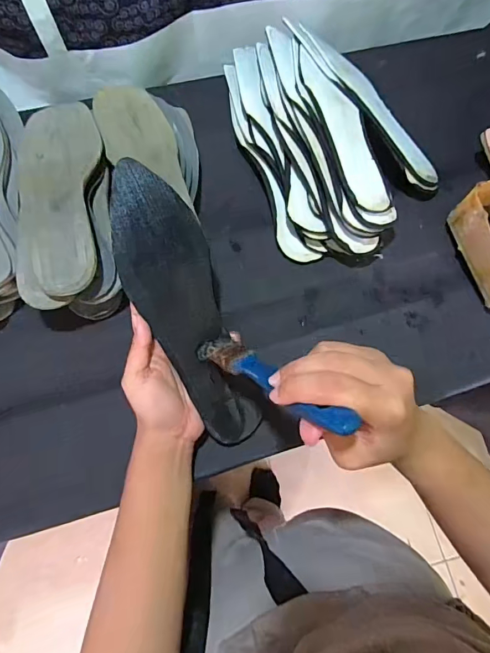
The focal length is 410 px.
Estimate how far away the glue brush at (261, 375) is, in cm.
28.8
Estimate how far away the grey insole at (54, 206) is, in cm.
39.8
